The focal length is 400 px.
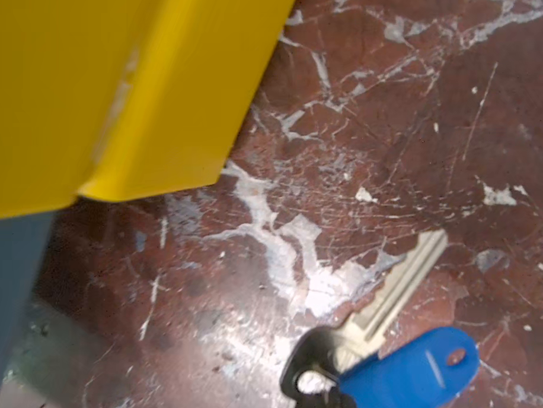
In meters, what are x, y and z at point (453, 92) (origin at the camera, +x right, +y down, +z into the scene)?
(0.069, -0.039, 0.141)

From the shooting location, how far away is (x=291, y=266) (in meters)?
0.16

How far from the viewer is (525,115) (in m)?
0.13

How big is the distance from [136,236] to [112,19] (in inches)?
4.63

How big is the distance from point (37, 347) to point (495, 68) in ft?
0.74

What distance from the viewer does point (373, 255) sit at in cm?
15.5

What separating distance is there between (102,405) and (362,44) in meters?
0.18

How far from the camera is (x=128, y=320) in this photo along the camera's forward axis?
187 millimetres

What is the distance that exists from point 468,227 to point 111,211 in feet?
0.49

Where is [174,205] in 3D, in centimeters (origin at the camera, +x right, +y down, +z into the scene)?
(-4.0, 0.0, 17.6)

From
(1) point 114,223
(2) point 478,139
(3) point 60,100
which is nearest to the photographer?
(3) point 60,100

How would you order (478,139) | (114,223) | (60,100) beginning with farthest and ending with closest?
(114,223) > (478,139) > (60,100)

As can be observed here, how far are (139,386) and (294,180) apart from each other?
11.0 cm

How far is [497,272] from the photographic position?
14.3cm

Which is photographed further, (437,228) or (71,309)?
(71,309)

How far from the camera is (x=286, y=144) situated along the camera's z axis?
16.0cm

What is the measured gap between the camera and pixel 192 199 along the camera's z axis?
17.4 centimetres

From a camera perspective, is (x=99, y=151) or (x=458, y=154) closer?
(x=99, y=151)

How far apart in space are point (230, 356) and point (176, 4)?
132 mm

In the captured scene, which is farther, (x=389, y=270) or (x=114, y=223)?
(x=114, y=223)

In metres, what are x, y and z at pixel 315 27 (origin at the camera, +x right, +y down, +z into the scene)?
(0.018, -0.065, 0.153)

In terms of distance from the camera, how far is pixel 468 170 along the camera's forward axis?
0.14 meters

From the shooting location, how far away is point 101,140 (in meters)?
0.09
